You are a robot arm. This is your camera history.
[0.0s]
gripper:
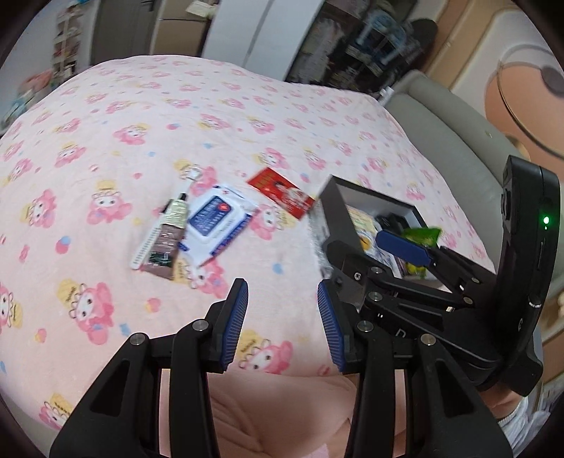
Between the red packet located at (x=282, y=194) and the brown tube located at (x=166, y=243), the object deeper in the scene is the red packet.
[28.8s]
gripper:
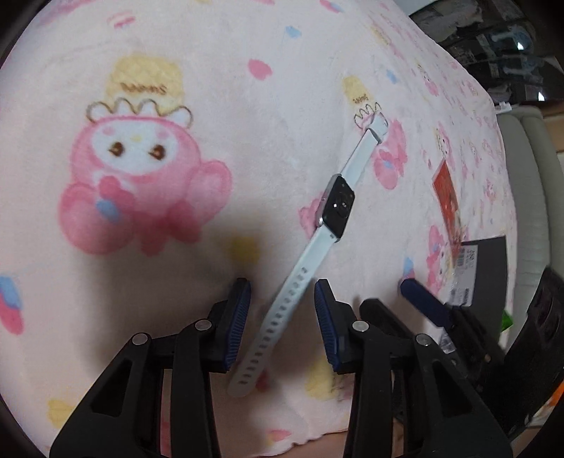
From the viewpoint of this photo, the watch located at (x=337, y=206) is thirteen centimetres away.
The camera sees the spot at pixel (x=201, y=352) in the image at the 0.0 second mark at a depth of seven centimetres.
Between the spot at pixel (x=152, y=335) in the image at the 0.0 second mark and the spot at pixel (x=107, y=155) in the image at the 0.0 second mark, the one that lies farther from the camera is the spot at pixel (x=107, y=155) in the image at the 0.0 second mark.
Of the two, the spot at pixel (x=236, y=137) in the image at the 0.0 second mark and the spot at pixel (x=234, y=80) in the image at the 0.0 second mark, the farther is the spot at pixel (x=234, y=80) in the image at the 0.0 second mark.
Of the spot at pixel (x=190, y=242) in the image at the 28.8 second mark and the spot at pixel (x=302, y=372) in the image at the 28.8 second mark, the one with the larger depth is the spot at pixel (x=302, y=372) in the image at the 28.8 second mark.
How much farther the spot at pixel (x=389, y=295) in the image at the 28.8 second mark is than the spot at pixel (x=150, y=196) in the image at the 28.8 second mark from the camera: eight centimetres.
